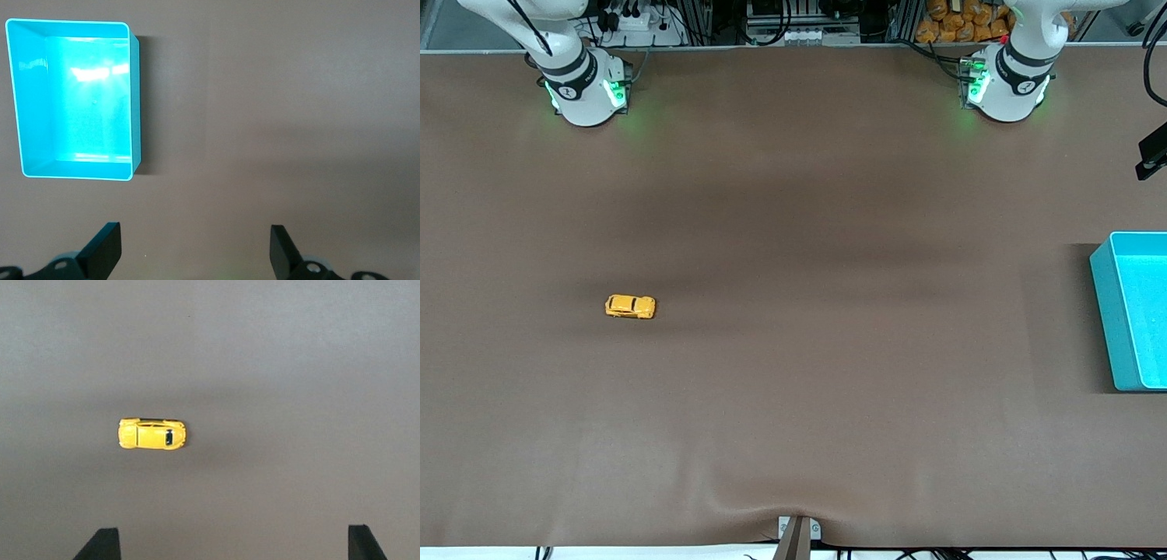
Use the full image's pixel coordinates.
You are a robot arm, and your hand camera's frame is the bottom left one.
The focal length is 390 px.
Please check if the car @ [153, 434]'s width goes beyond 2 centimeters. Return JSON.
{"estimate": true}

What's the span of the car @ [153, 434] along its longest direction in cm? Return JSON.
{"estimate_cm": 11}

